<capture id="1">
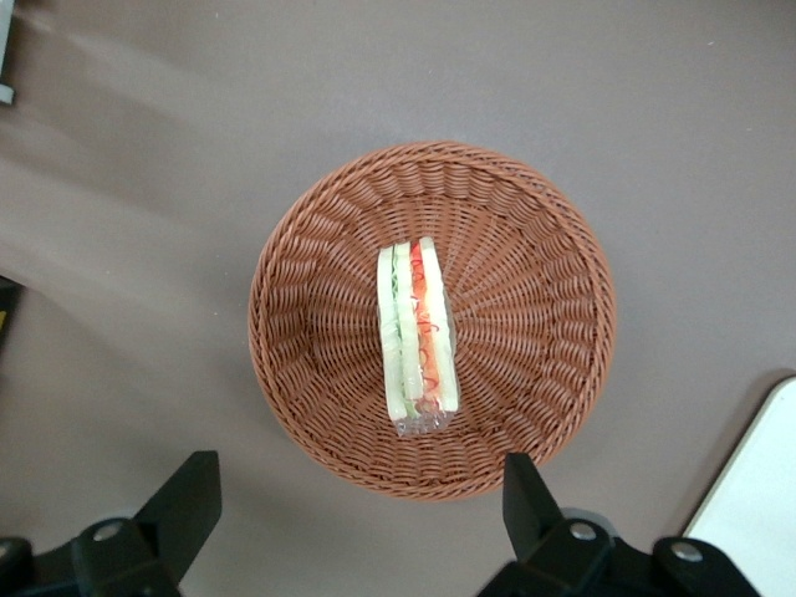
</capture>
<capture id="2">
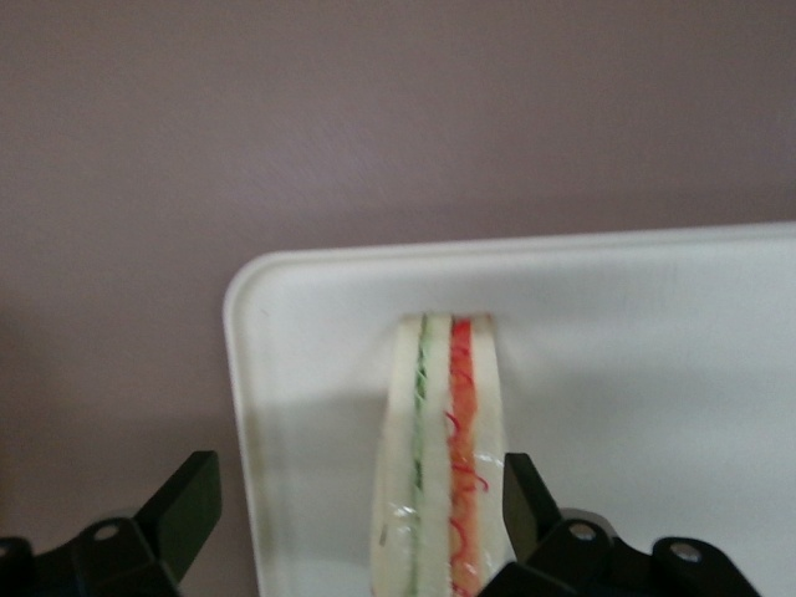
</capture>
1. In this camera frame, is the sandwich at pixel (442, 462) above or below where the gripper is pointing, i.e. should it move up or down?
Down.
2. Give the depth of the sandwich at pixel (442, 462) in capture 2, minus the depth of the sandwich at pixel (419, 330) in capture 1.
-15.9 cm.
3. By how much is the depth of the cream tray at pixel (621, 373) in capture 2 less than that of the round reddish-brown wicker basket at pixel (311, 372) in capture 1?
17.4 cm.
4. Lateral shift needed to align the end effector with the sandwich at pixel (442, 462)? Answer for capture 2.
Right: 2.8 cm.
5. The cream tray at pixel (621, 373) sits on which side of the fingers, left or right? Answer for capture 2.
Right.
